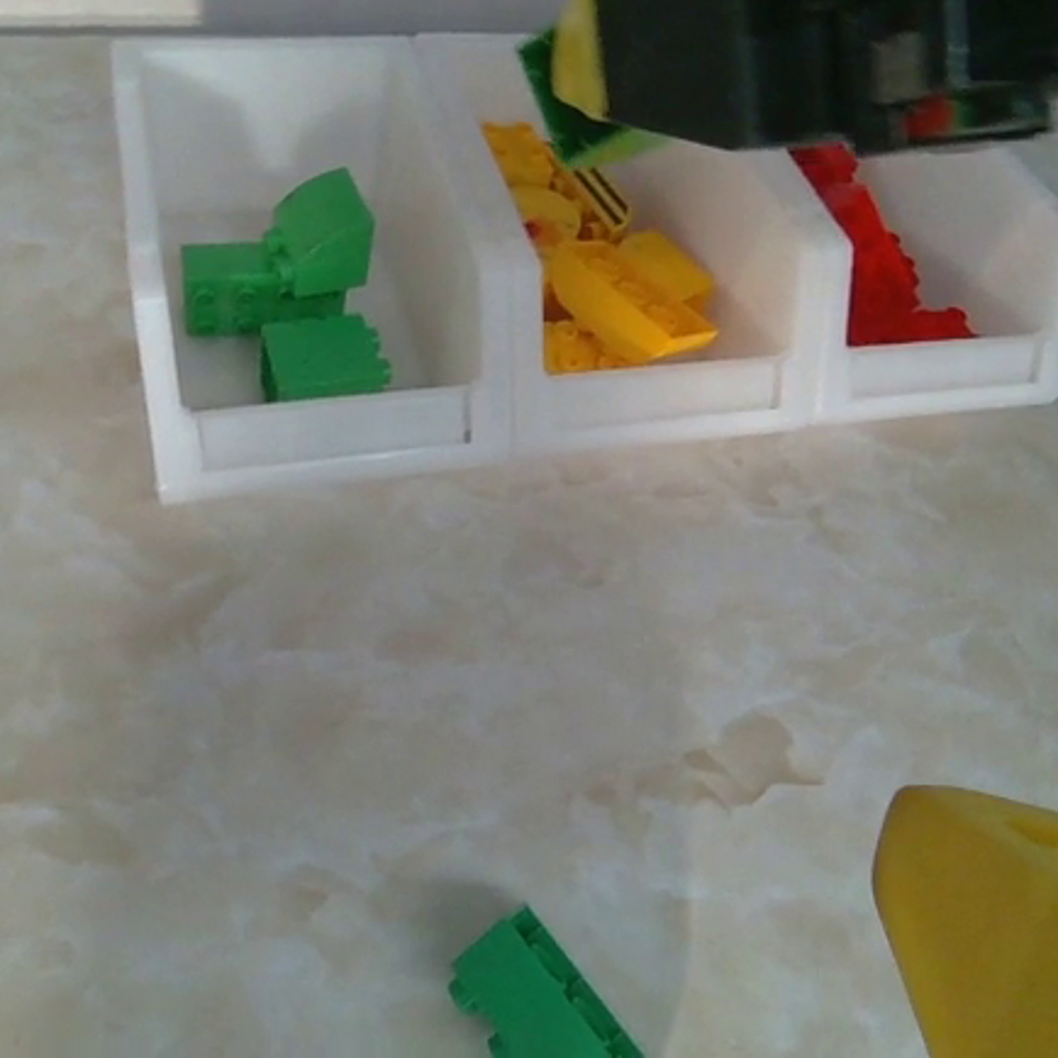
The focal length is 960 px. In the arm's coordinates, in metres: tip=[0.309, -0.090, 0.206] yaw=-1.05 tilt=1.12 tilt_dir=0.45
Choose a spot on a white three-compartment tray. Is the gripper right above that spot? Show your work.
White three-compartment tray: pixel (335, 440)
Where the gripper would land: below the image
Error right in the image: about 0.002 m
Error up in the image: about 0.176 m
Image right, in the arm's axes = (cos(yaw), sin(yaw)) = (cos(-1.05), sin(-1.05)) = (0.498, -0.867)
Image up, in the arm's axes = (-sin(yaw), cos(yaw)) = (0.867, 0.498)
Move = error right * image right + error up * image up = 0.002 * (0.498, -0.867) + 0.176 * (0.867, 0.498) = (0.154, 0.086) m
New position = tip + move = (0.309, -0.090) + (0.154, 0.086) = (0.463, -0.004) m
Distance to move = sqrt(0.154^2 + 0.086^2) = 0.176 m
Lined up (within 0.02 m)? 0.176 >= 0.02, so no
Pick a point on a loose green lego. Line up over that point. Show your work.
Loose green lego: pixel (535, 998)
Where the gripper would land: below the image
Error right in the image: about 0.060 m
Error up in the image: about 0.015 m
Image right, in the arm's axes = (cos(yaw), sin(yaw)) = (cos(-1.05), sin(-1.05)) = (0.498, -0.867)
Image up, in the arm's axes = (-sin(yaw), cos(yaw)) = (0.867, 0.498)
Move = error right * image right + error up * image up = 0.060 * (0.498, -0.867) + 0.015 * (0.867, 0.498) = (0.043, -0.045) m
New position = tip + move = (0.309, -0.090) + (0.043, -0.045) = (0.352, -0.135) m
Distance to move = sqrt(0.043^2 + (-0.045)^2) = 0.062 m
Already lined up (within 0.02 m)? 0.062 >= 0.02, so no
